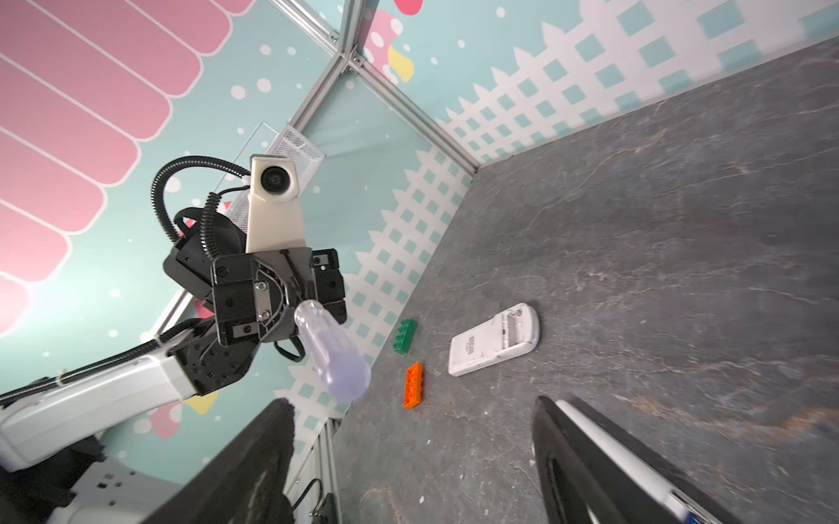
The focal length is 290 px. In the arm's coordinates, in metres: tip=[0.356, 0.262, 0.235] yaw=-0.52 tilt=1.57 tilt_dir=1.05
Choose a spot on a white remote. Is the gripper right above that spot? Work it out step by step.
White remote: pixel (505, 337)
Where the gripper would land: below the picture
Offset right in the picture ~ -0.056 m
Offset up in the picture ~ 0.216 m
Picture right, in the arm's axes = (cos(yaw), sin(yaw)) = (cos(-0.52), sin(-0.52)) = (0.868, -0.497)
Picture up, in the arm's axes = (-sin(yaw), cos(yaw)) = (0.497, 0.868)
Move = offset right * picture right + offset up * picture up = -0.056 * (0.868, -0.497) + 0.216 * (0.497, 0.868) = (0.059, 0.215) m
Goal = tip + move = (0.356, 0.262) + (0.059, 0.215) = (0.415, 0.477) m
Distance to move = sqrt(0.059**2 + 0.215**2) = 0.223 m
Lined up (within 0.02 m)? 0.223 >= 0.02, so no
